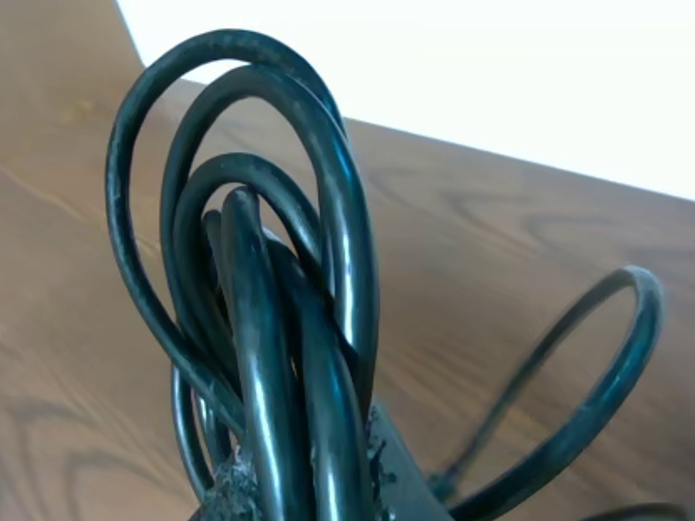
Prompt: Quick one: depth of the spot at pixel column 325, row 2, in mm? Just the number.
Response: 702

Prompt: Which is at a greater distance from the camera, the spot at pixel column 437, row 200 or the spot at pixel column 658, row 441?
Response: spot at pixel column 437, row 200

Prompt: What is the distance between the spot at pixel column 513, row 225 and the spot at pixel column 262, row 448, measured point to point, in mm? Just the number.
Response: 581

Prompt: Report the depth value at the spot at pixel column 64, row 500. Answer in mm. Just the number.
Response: 447

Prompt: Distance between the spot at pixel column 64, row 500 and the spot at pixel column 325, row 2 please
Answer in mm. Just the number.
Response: 634

